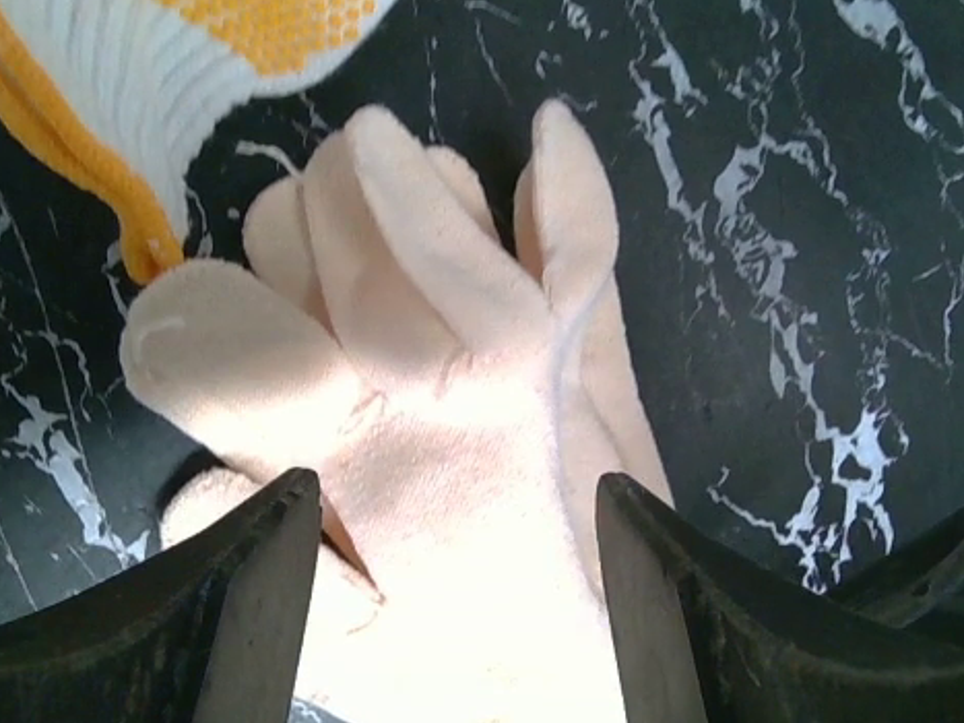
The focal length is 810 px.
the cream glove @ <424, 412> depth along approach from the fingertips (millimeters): 40
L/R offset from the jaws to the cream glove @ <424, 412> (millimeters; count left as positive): 8
